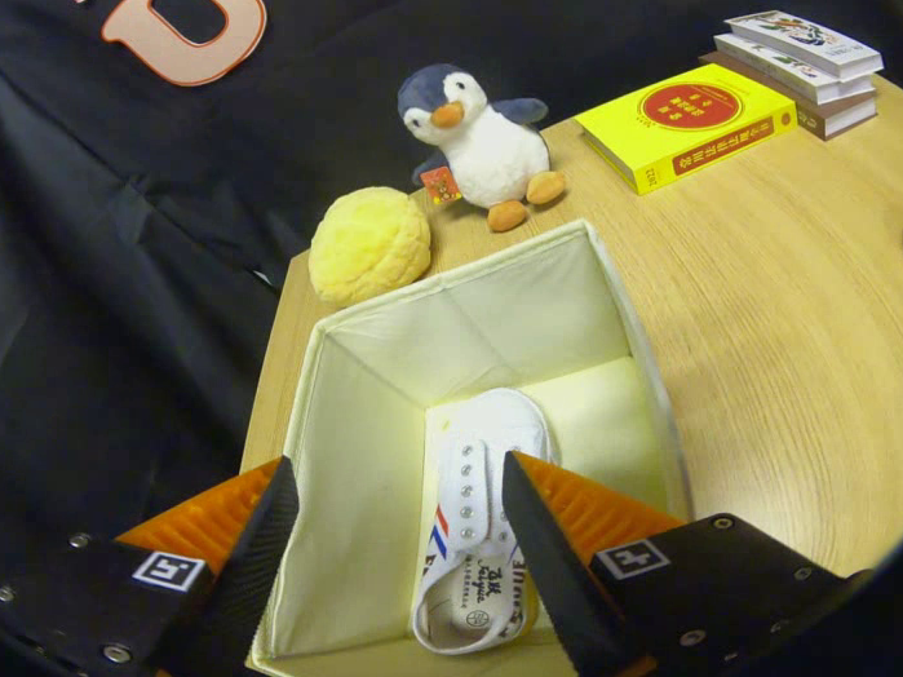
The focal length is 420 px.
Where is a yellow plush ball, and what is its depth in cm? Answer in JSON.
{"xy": [368, 244], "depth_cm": 46.9}
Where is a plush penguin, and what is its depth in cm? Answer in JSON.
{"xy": [483, 147], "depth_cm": 44.6}
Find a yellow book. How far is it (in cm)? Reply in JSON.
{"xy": [691, 123], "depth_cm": 37.1}
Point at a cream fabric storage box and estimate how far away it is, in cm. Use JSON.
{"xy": [352, 379], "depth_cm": 28.3}
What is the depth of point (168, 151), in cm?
76.7
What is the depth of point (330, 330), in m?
0.278
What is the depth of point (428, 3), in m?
0.510
